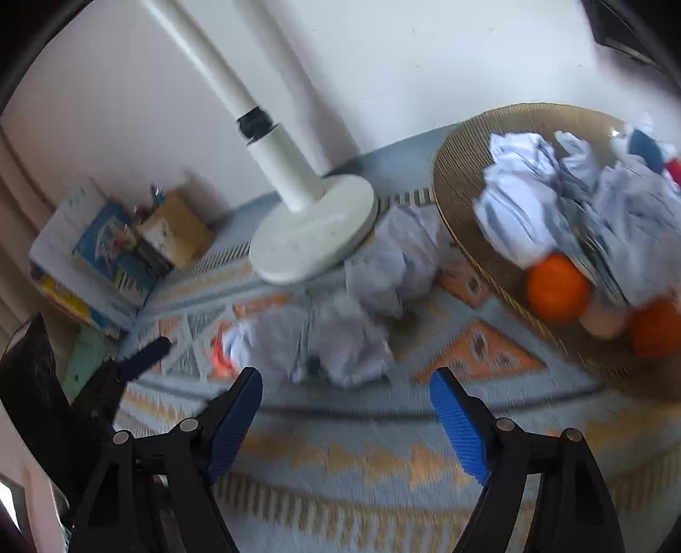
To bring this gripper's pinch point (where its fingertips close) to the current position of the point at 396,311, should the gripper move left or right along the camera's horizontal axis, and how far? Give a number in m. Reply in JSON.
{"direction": "right", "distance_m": 0.033}

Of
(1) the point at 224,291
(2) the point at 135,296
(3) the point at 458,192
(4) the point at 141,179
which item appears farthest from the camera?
(2) the point at 135,296

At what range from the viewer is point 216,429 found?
68 millimetres

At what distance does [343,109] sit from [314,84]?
49mm

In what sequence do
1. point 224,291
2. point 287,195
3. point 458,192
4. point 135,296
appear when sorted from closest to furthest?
point 458,192, point 287,195, point 224,291, point 135,296

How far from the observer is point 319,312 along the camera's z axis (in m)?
0.146

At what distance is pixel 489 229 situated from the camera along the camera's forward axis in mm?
120

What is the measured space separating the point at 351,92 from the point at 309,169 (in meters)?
0.108

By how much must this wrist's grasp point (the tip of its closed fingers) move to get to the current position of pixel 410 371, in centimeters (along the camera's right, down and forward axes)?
(4.1, 0.8, 2.8)

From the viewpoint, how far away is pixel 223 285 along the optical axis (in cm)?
31.2

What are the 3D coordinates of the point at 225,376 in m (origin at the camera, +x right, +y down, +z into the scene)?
(-0.112, 0.071, 0.224)

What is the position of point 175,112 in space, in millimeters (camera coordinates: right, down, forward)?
(-238, -268, 243)

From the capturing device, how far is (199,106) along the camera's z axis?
0.241 meters

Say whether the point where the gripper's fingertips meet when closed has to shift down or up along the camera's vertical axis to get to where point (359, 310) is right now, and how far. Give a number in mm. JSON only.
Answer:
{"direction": "up", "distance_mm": 31}

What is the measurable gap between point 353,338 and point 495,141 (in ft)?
0.538

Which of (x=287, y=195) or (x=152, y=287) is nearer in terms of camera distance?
(x=287, y=195)

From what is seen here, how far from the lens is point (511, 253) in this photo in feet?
0.387

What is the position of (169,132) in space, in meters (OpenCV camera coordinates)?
(-0.263, -0.255, 0.269)

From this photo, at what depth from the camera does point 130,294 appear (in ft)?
1.352

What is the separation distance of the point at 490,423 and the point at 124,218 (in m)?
0.641

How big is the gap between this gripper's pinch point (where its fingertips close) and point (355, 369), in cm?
2.2

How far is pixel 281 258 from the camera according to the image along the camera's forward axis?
25.5cm

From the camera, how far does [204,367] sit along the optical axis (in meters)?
0.244

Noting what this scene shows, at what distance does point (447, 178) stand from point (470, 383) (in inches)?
4.99

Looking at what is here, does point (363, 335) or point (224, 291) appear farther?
point (224, 291)

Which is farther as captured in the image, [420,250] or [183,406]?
[183,406]

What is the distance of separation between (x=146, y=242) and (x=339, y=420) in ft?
1.575
